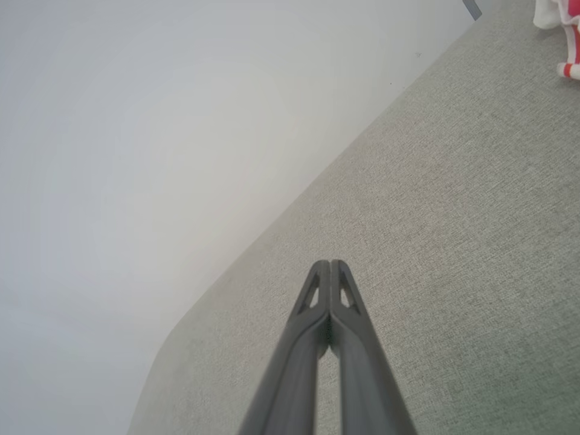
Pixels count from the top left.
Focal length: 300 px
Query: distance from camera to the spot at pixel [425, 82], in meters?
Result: That's 0.322 meters.
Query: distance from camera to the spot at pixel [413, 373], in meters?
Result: That's 0.157 meters.
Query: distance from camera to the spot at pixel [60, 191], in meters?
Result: That's 0.657 meters.
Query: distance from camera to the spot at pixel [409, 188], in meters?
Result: That's 0.232 meters.
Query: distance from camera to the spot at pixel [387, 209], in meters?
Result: That's 0.241 meters.
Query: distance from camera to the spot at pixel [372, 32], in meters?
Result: That's 0.501 meters.
